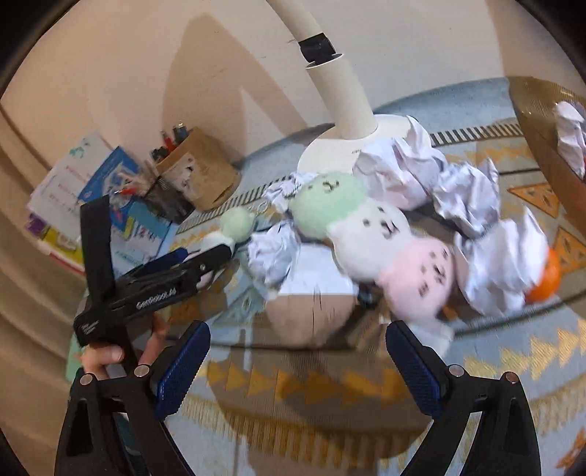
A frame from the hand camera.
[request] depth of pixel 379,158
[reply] roughly 0.134m
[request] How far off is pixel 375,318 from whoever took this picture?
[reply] roughly 0.140m
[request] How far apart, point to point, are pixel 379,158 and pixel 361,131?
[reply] roughly 0.118m
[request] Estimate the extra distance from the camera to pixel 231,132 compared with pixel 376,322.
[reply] roughly 0.181m
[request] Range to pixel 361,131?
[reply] roughly 0.221m
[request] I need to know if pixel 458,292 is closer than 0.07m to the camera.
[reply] no
